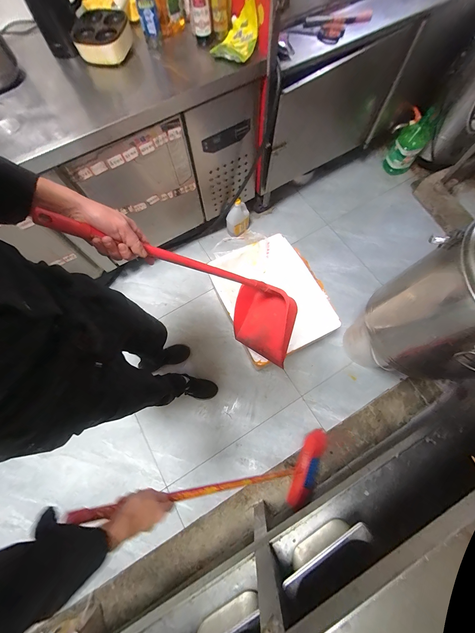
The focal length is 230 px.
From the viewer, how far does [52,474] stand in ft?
3.836

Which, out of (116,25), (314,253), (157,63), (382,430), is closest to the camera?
(116,25)

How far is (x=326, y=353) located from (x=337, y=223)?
0.875m

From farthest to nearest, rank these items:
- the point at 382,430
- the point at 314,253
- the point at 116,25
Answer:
the point at 314,253, the point at 382,430, the point at 116,25

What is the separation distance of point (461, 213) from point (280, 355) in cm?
168.2

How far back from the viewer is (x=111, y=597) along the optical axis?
100.7 cm

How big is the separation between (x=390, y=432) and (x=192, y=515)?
1.047 metres

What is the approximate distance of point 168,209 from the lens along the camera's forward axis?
1377 millimetres

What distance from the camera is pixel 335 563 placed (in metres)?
0.677

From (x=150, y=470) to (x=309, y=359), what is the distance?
0.990 meters

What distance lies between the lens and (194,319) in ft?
4.525

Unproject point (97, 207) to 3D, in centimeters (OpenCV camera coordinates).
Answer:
(-22.4, -17.3, 37.3)

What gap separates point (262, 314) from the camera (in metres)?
0.886

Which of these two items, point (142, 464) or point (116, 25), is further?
point (142, 464)

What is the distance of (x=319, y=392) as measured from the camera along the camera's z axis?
4.102ft

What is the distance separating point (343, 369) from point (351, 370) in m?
0.042

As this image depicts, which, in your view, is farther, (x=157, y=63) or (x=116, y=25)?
(x=157, y=63)

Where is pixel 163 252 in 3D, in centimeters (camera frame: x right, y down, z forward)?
(-15.3, -13.1, 48.1)

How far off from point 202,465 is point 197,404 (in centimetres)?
28.9

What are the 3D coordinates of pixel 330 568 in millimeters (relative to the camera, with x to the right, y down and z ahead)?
(274, 747, 672)

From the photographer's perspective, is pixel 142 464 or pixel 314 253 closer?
pixel 142 464

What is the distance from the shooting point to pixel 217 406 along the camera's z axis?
48.87 inches

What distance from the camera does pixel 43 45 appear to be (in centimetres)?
95.0
